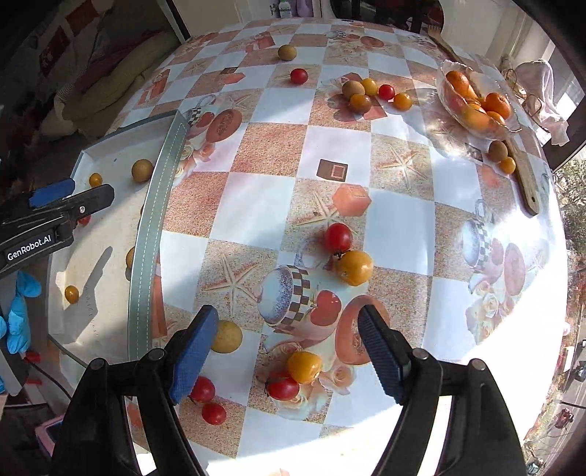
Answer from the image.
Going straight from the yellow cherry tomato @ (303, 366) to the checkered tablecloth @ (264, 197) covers 5.4 in.
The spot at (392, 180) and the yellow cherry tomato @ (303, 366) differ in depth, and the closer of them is the yellow cherry tomato @ (303, 366).
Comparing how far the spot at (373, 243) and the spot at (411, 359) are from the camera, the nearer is the spot at (411, 359).
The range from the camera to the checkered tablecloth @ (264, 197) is 7.5 in.
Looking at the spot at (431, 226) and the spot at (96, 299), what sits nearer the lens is the spot at (431, 226).
